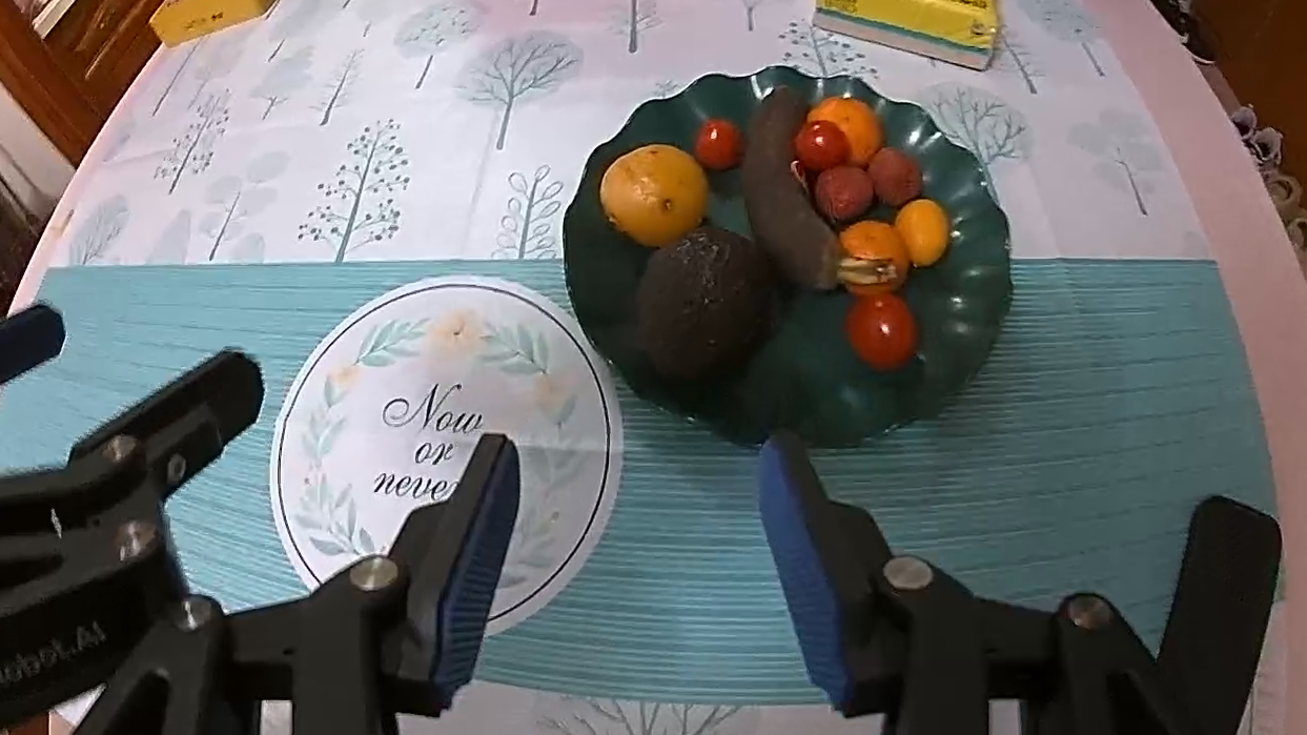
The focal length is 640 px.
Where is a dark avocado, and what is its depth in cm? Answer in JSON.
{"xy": [708, 286], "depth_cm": 27.7}
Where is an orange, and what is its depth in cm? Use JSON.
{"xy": [848, 116], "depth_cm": 33.9}
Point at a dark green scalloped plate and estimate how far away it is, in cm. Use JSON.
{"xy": [807, 386], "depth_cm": 29.5}
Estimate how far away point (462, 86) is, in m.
0.454
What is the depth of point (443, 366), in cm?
33.4
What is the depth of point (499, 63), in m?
0.463
